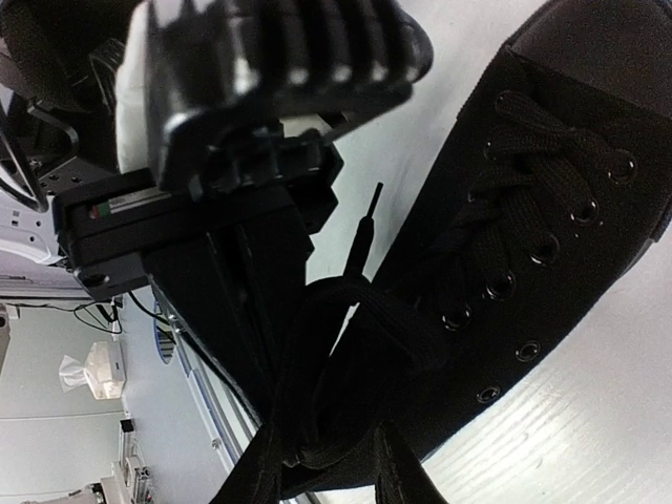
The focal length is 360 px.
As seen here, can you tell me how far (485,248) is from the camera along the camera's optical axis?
0.323 ft

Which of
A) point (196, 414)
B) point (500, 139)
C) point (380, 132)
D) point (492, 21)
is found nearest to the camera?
point (500, 139)

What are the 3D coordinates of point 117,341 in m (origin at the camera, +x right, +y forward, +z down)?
(-0.460, 0.682, 0.194)

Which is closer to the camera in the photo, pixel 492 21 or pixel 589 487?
pixel 589 487

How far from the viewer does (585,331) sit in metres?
0.113

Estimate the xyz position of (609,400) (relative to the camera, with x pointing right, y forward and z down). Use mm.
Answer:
(108, 102, 57)

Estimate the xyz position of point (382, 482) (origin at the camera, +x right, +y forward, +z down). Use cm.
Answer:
(1.4, 7.8, 5.8)

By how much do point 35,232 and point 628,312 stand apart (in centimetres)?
47.3

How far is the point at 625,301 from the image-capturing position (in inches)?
4.01

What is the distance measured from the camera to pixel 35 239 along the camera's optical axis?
12.05 inches

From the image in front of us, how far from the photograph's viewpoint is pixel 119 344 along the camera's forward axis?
68.0 centimetres

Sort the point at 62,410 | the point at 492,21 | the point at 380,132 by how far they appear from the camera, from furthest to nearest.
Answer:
the point at 62,410 → the point at 380,132 → the point at 492,21

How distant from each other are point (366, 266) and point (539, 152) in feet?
0.394

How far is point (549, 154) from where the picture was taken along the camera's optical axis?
88 mm

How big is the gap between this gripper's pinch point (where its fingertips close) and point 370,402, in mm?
19

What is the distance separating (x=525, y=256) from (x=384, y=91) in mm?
73

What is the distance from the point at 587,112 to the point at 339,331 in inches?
3.91

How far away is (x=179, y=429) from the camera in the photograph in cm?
40.7

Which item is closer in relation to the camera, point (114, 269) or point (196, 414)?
point (114, 269)

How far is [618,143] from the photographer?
0.240ft

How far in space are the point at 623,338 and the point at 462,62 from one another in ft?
0.475

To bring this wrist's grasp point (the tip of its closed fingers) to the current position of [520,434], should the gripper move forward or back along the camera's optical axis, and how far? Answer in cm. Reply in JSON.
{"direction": "forward", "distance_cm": 3.4}

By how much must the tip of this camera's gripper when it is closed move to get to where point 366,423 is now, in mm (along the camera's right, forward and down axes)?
(10, 15, 4)

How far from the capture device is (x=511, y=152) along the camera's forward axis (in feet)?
0.324

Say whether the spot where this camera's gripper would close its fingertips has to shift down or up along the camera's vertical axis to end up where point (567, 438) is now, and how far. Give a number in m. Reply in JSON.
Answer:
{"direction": "down", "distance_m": 0.024}

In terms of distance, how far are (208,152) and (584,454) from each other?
0.164m

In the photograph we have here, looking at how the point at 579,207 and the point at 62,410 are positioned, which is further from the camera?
the point at 62,410
